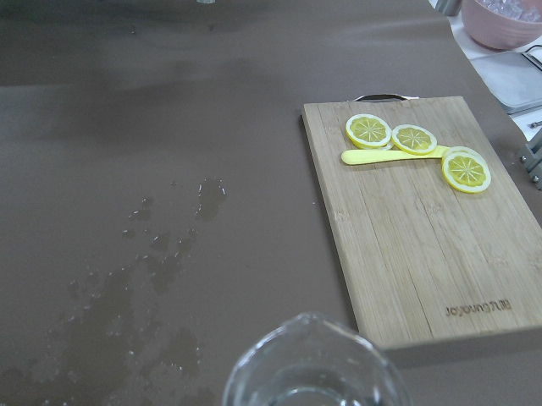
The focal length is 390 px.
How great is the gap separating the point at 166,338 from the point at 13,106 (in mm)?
385

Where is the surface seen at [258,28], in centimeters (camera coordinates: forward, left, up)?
(66.2, 2.2, 29.4)

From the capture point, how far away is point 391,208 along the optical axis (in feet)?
1.467

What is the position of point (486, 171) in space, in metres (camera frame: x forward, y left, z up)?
(0.476, -0.261, 0.037)

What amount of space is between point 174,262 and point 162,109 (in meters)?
0.233

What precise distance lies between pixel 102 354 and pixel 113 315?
37mm

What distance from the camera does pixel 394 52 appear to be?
65.0cm

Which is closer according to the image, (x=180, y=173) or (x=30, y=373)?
(x=30, y=373)

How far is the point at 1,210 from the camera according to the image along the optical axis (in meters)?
0.429

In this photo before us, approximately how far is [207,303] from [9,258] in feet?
0.685

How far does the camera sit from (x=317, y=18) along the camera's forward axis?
2.275 feet

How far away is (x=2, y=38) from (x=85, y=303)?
1.556 ft

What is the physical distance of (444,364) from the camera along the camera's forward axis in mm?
370

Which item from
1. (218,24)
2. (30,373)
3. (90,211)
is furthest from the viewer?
(218,24)

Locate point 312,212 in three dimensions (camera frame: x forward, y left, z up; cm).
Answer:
(45.7, -4.8, -1.3)

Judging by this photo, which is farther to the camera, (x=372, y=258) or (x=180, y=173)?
(x=180, y=173)

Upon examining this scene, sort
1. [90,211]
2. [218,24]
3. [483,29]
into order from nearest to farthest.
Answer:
[90,211], [218,24], [483,29]

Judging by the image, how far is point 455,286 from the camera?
1.302 ft

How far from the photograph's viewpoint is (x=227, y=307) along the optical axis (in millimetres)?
386

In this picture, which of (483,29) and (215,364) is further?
(483,29)

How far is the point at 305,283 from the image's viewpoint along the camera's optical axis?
40.6cm

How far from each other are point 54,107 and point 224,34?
0.946ft

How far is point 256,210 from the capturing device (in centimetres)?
45.4
